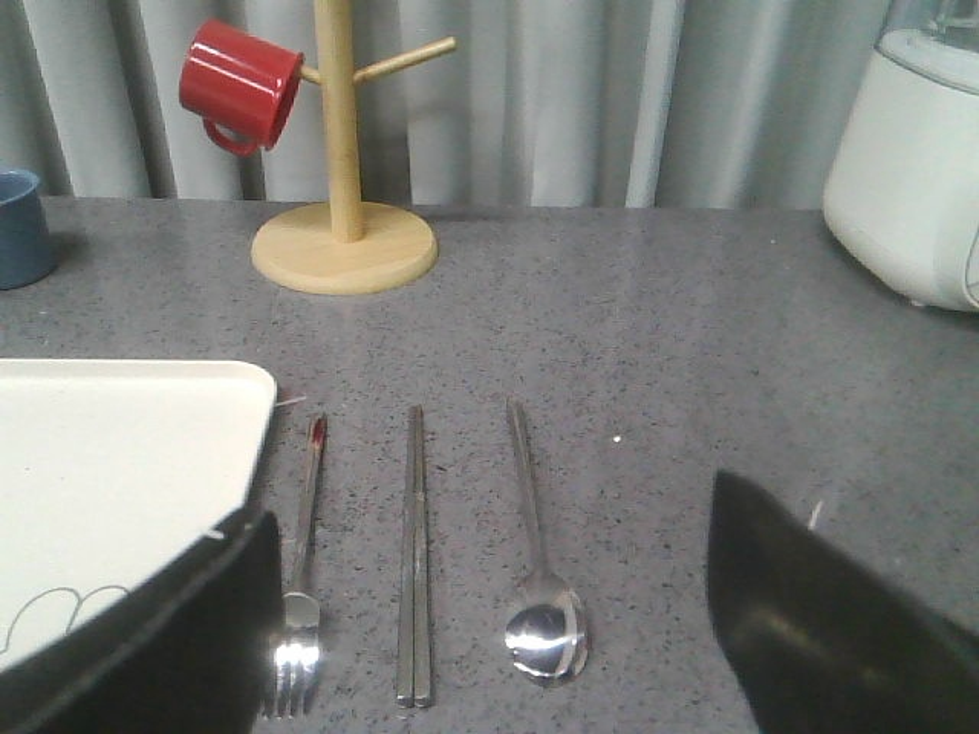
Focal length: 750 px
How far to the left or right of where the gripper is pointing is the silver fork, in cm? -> left: 8.4 centimeters
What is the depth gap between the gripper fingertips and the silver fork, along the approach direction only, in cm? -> approx. 15.6 centimeters
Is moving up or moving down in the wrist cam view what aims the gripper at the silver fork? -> down
